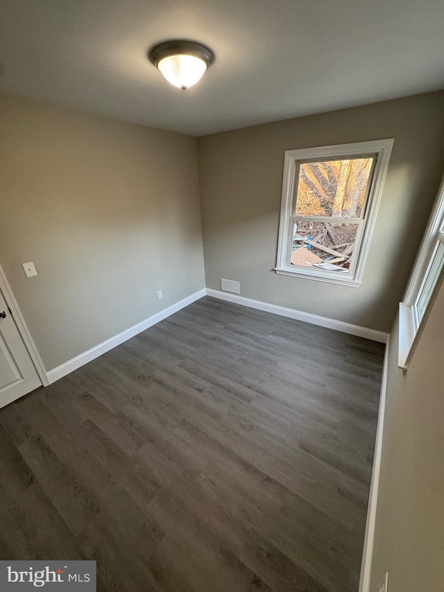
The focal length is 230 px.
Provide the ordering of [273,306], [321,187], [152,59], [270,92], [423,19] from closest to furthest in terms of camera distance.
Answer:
[423,19], [152,59], [270,92], [321,187], [273,306]

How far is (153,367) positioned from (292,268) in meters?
2.09

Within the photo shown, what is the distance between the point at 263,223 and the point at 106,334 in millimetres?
2372

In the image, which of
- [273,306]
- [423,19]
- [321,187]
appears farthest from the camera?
[273,306]

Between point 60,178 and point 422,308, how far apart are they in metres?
3.21

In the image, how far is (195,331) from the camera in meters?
2.97

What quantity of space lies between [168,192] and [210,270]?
1331 mm

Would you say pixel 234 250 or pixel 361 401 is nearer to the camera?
pixel 361 401

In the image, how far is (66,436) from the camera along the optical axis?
171 cm

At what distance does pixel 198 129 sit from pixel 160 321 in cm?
246

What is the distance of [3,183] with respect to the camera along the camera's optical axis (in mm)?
1692

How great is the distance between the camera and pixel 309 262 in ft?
9.64

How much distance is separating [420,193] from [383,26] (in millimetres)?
1474

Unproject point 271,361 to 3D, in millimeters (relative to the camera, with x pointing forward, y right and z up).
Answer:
(2410, 527, -700)

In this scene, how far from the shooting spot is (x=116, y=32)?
3.47 feet

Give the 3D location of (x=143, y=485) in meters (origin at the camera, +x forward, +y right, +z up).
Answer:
(1.42, -0.49, -1.18)

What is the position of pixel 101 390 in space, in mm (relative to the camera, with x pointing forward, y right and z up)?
(2121, -1125, -882)

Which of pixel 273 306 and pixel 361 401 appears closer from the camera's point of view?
pixel 361 401

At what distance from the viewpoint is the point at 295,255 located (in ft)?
9.80

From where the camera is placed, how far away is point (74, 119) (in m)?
1.96

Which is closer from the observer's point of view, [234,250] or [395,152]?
[395,152]

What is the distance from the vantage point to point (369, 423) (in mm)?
1757

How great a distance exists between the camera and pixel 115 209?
2.41m
